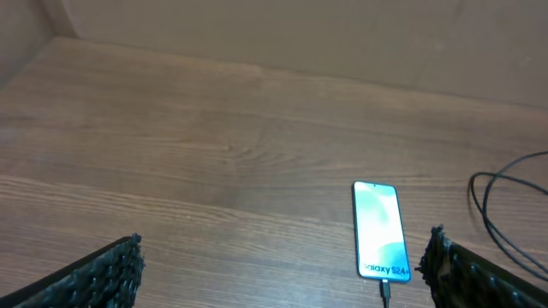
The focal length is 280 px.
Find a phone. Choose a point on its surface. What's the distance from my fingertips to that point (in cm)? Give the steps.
Where the fingertips would meet: at (271, 253), depth ≈ 9.5 cm
Phone: at (381, 248), depth ≈ 41.9 cm
Ahead = object depth - fingertip depth = 41.9 - 9.5 = 32.4 cm
Right of the fingertips ≈ 16.2 cm
Down from the fingertips ≈ 10.9 cm
Straight-line distance = √(ahead² + right² + down²) = √(32.4² + 16.2² + 10.9²) = 37.8 cm
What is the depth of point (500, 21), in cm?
53.6
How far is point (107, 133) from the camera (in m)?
0.50
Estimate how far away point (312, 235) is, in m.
0.43
